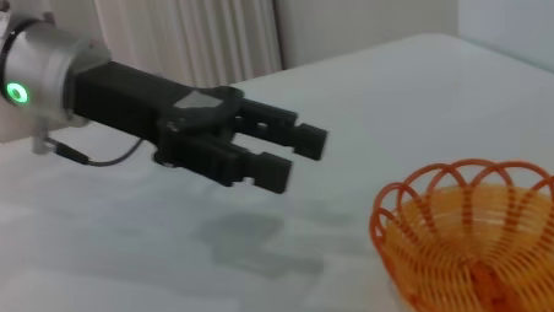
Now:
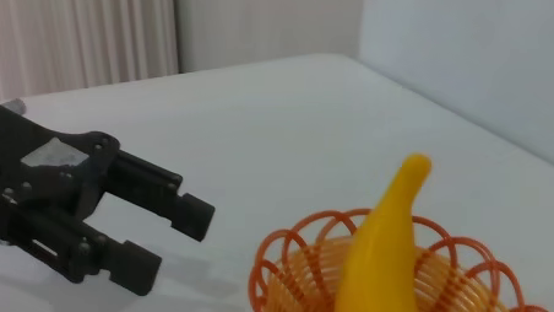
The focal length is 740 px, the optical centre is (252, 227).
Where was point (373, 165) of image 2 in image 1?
[476, 128]
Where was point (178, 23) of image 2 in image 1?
[279, 26]
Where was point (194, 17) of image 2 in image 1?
[294, 18]
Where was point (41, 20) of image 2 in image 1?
[153, 38]
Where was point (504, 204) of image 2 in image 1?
out of view
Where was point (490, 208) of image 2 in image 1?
out of view
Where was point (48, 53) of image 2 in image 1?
[162, 68]
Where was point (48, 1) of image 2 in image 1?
[159, 20]
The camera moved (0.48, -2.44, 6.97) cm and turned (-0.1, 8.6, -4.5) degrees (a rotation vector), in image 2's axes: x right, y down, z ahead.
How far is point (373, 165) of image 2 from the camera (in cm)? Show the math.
Same point in image 1: (476, 128)
Lens distortion: small
With the camera's turn undone = (476, 128) rotated by (0.1, -8.6, 4.5) degrees = (366, 143)
Disparity in y = 143 - 165 = -22 px
Pixels from centre = 143 - 227 = -84 px
Depth = (focal length · move down - pixels from centre · move ahead) / disparity = (740 · (-2.44) - (-84) · 6.97) / (-22) = (-1805.6 - (-585.48)) / (-22) = -1220.12 / (-22) = 55.5 cm
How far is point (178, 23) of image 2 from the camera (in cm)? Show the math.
Same point in image 1: (279, 26)
Lens distortion: small
With the camera's turn undone = (279, 26) rotated by (0.1, -8.6, 4.5) degrees = (184, 22)
Disparity in x = 184 - 178 = 6 px, too small to triangulate
Depth by eye ≈ 175.3 cm
